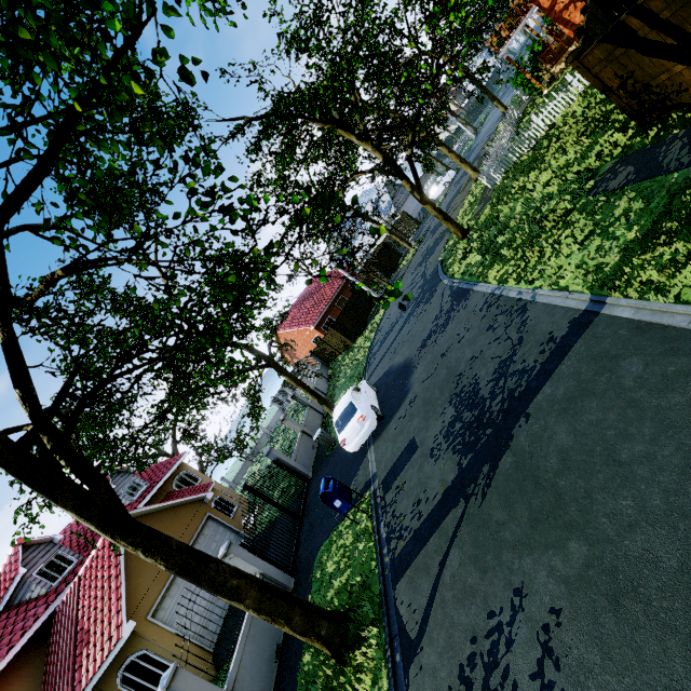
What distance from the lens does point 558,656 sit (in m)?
3.76

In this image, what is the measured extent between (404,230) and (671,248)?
117ft

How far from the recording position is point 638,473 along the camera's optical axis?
164 inches

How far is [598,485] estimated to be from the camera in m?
4.48

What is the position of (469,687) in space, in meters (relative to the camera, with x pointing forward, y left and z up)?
(4.39, -1.57, -4.35)

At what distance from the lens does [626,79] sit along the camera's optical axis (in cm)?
777

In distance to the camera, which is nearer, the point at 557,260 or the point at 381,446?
the point at 557,260

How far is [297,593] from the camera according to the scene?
399 inches

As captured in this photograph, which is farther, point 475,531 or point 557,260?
point 557,260

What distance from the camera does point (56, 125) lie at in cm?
471

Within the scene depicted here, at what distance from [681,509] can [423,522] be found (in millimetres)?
4509

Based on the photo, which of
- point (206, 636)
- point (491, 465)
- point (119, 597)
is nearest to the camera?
point (491, 465)

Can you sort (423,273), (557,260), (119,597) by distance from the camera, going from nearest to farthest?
(557,260), (119,597), (423,273)

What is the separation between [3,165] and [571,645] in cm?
1200

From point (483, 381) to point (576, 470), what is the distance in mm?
3641

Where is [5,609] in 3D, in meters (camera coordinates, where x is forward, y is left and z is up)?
(15.69, 15.42, -11.99)

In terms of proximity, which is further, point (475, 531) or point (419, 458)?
point (419, 458)

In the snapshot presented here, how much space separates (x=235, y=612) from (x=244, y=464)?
108 feet

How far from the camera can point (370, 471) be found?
36.6 feet

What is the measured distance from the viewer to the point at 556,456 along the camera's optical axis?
5.31m

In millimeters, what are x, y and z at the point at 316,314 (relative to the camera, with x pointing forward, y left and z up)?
(36094, 2989, 3215)

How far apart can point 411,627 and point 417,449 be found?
406 centimetres

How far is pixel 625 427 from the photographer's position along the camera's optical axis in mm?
4641
